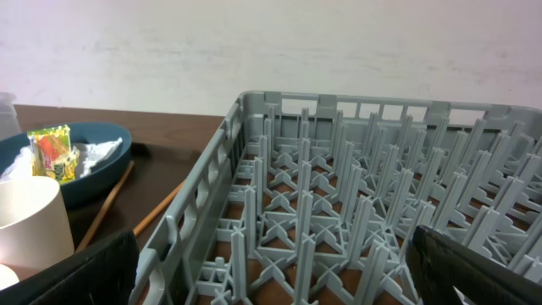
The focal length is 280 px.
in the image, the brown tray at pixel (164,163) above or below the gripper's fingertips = above
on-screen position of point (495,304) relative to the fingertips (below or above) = below
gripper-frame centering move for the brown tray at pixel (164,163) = left: 173 mm, down: 135 mm
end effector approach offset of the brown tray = 329 mm
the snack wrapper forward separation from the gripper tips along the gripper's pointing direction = 287 mm
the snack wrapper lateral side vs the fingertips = left
